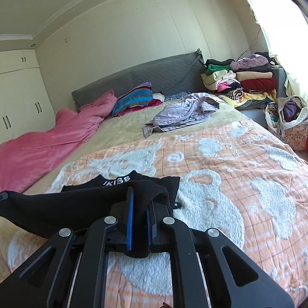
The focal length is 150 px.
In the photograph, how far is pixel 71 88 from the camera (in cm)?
216.6

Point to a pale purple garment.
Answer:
(185, 111)

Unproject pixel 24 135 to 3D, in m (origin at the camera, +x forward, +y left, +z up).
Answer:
(0.789, 0.990, 0.155)

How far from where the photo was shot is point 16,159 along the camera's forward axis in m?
0.565

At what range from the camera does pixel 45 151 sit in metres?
0.754

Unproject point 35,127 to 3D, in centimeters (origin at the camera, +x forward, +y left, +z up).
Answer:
(192.5, 207.3, 49.5)

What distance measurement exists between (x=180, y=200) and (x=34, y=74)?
3.330 metres

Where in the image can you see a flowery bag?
[291, 128]

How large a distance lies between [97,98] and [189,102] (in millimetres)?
1691

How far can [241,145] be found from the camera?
45.1 cm

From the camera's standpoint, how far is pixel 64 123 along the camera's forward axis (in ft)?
3.946

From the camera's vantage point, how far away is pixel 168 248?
6.4 centimetres

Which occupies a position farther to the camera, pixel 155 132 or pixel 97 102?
pixel 97 102

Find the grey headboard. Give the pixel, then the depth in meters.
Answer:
(140, 71), 1.858 meters

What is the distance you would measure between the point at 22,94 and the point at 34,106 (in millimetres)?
372

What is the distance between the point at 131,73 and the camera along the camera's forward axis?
188.4 centimetres

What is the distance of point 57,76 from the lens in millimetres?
2053

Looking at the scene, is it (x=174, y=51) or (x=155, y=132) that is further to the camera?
(x=174, y=51)

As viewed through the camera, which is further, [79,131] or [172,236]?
[79,131]

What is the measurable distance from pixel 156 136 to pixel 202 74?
5.010 ft
